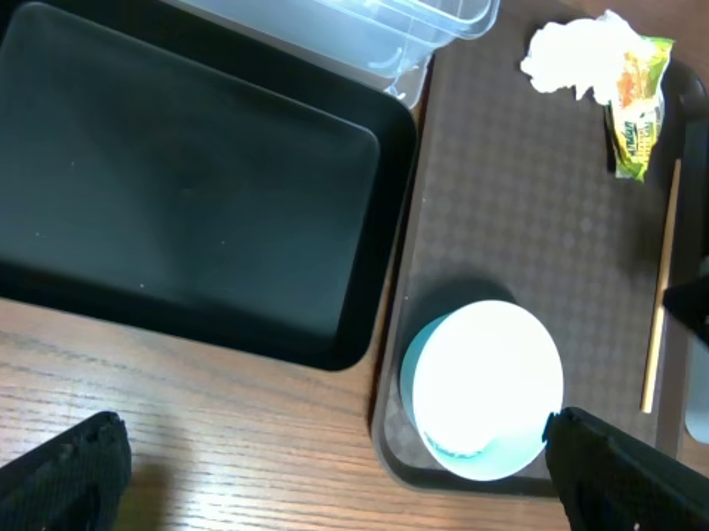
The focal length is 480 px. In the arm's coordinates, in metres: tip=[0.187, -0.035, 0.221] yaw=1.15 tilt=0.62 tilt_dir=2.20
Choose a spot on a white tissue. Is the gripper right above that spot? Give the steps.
White tissue: pixel (578, 49)
Going straight down, the gripper lands at: (215, 343)
Offset right in the image ≈ 0.280 m
Offset up in the image ≈ 0.236 m
Image right, in the arm's axes = (cos(yaw), sin(yaw)) = (cos(1.15), sin(1.15)) = (0.408, 0.913)
Image up, in the arm's axes = (-sin(yaw), cos(yaw)) = (-0.913, 0.408)
Move = offset right × image right + offset up × image up = 0.280 × (0.408, 0.913) + 0.236 × (-0.913, 0.408) = (-0.101, 0.352) m
Target = tip + move = (0.187, -0.035) + (-0.101, 0.352) = (0.086, 0.317) m
Length of the move = √((-0.101)² + 0.352²) = 0.366 m
Lined up (within 0.02 m)? 0.366 ≥ 0.02, so no
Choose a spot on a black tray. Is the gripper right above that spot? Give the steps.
Black tray: pixel (145, 177)
Going straight down, the gripper lands at: (215, 343)
Offset right in the image ≈ -0.045 m
Offset up in the image ≈ 0.104 m
Image right, in the arm's axes = (cos(yaw), sin(yaw)) = (cos(1.15), sin(1.15)) = (0.408, 0.913)
Image up, in the arm's axes = (-sin(yaw), cos(yaw)) = (-0.913, 0.408)
Move = offset right × image right + offset up × image up = -0.045 × (0.408, 0.913) + 0.104 × (-0.913, 0.408) = (-0.113, 0.001) m
Target = tip + move = (0.187, -0.035) + (-0.113, 0.001) = (0.074, -0.034) m
Length of the move = √((-0.113)² + 0.001²) = 0.113 m
Lined up (within 0.02 m)? 0.113 ≥ 0.02, so no
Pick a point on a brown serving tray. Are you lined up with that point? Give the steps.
Brown serving tray: pixel (535, 230)
Going straight down, the gripper lands at: (215, 343)
Offset right in the image ≈ 0.258 m
Offset up in the image ≈ 0.088 m
Image right, in the arm's axes = (cos(yaw), sin(yaw)) = (cos(1.15), sin(1.15)) = (0.408, 0.913)
Image up, in the arm's axes = (-sin(yaw), cos(yaw)) = (-0.913, 0.408)
Move = offset right × image right + offset up × image up = 0.258 × (0.408, 0.913) + 0.088 × (-0.913, 0.408) = (0.025, 0.271) m
Target = tip + move = (0.187, -0.035) + (0.025, 0.271) = (0.212, 0.236) m
Length of the move = √(0.025² + 0.271²) = 0.272 m
Lined up (within 0.02 m)? 0.272 ≥ 0.02, so no
